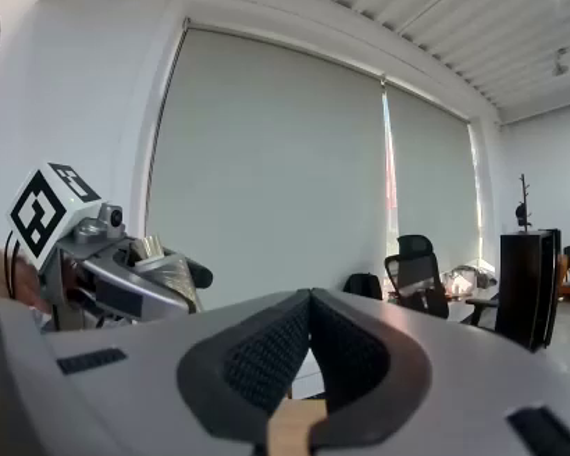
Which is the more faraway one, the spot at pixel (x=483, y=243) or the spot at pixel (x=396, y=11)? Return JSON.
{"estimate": "spot at pixel (x=483, y=243)"}

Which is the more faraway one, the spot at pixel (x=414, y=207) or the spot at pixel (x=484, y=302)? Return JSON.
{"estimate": "spot at pixel (x=414, y=207)"}

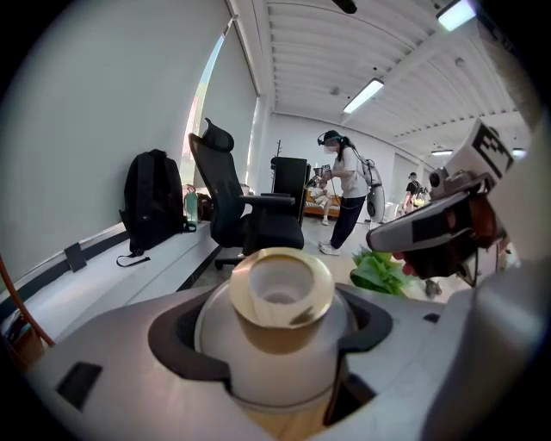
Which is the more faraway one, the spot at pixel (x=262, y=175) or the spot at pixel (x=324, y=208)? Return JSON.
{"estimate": "spot at pixel (x=262, y=175)"}

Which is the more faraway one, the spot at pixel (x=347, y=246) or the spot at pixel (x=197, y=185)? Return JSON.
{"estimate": "spot at pixel (x=347, y=246)"}

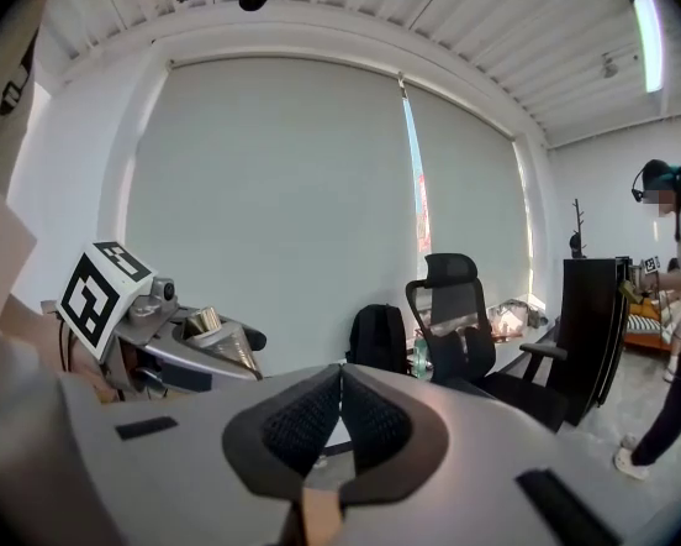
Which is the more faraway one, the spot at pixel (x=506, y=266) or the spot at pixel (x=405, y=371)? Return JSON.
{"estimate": "spot at pixel (x=506, y=266)"}

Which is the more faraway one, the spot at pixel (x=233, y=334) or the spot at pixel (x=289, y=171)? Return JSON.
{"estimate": "spot at pixel (x=289, y=171)"}

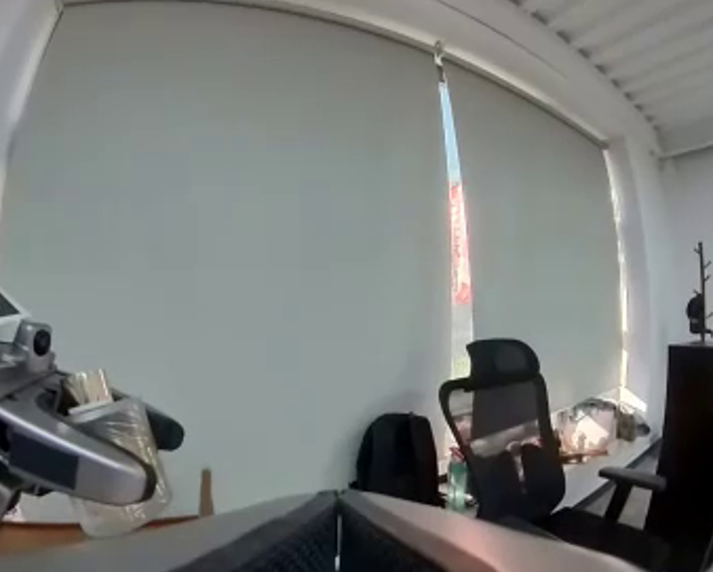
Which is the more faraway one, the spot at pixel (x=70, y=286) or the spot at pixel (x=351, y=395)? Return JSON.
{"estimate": "spot at pixel (x=351, y=395)"}

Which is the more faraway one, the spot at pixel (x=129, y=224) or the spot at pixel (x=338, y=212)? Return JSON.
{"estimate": "spot at pixel (x=338, y=212)"}

